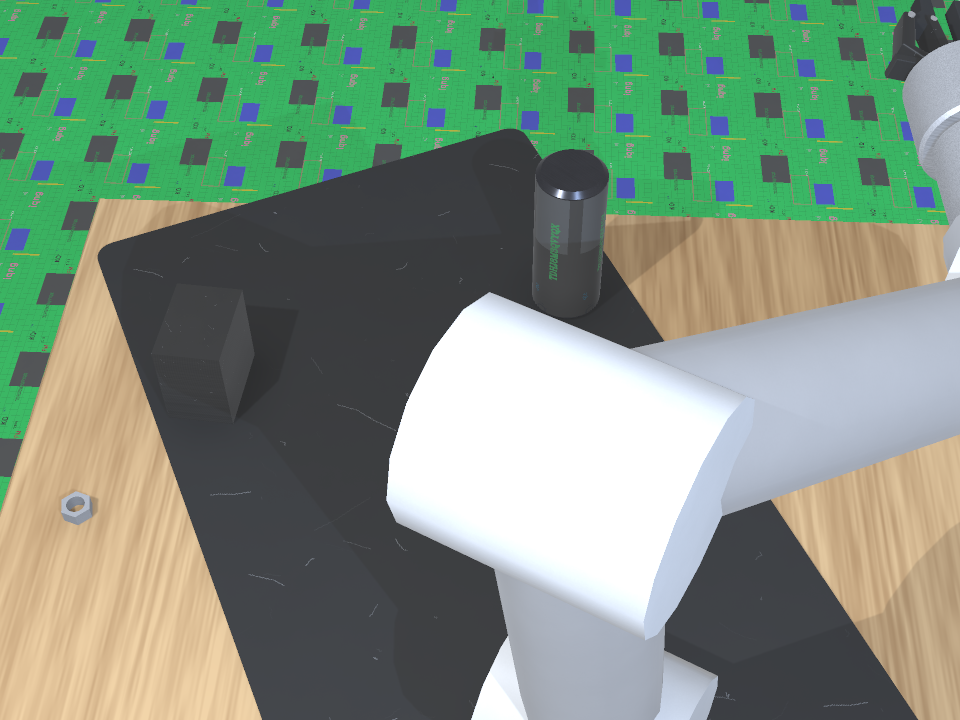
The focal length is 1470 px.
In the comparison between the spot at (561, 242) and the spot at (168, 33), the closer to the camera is the spot at (561, 242).
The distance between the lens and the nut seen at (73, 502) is 41 inches.
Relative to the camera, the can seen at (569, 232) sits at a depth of 42 inches.
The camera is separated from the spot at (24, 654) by 38 inches.
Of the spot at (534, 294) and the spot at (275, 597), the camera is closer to the spot at (275, 597).
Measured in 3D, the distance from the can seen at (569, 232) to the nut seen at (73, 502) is 16 inches.
